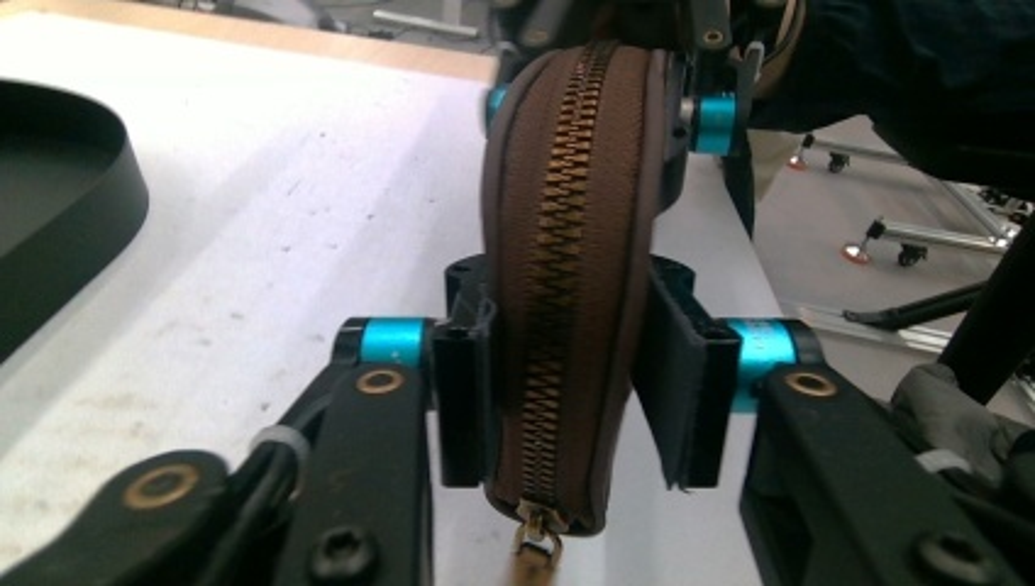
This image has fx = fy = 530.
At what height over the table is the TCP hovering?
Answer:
About 71 mm
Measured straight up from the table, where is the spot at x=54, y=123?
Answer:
About 15 mm
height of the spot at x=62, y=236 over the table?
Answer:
About 23 mm
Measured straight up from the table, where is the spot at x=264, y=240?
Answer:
About 0 mm
